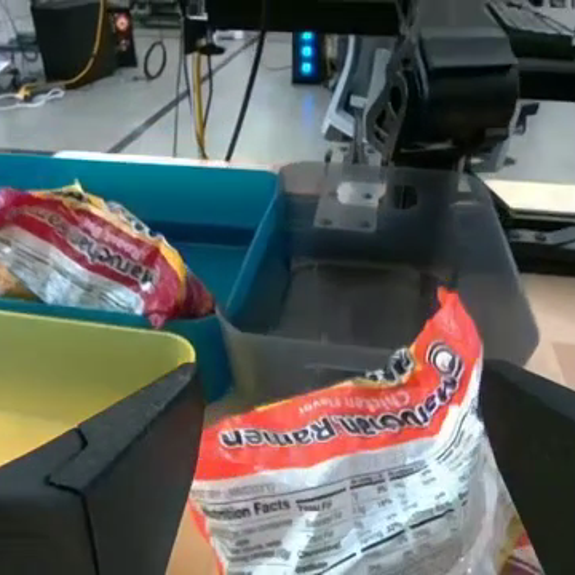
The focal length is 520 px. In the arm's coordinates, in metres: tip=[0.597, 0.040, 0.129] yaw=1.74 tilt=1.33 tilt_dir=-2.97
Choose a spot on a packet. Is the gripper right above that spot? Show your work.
Packet: pixel (341, 448)
Where the gripper would land: (332, 546)
Offset right in the image: about 0.003 m
Offset up in the image: about 0.024 m
Image right, in the arm's axes = (cos(yaw), sin(yaw)) = (cos(1.74), sin(1.74)) = (-0.168, 0.986)
Image up, in the arm's axes = (-sin(yaw), cos(yaw)) = (-0.986, -0.168)
Move = offset right * image right + offset up * image up = 0.003 * (-0.168, 0.986) + 0.024 * (-0.986, -0.168) = (-0.024, -0.001) m
New position = tip + move = (0.597, 0.040) + (-0.024, -0.001) = (0.573, 0.039) m
Length of the move = sqrt((-0.024)^2 + (-0.001)^2) = 0.024 m
Lined up (within 0.02 m)? 0.024 >= 0.02, so no
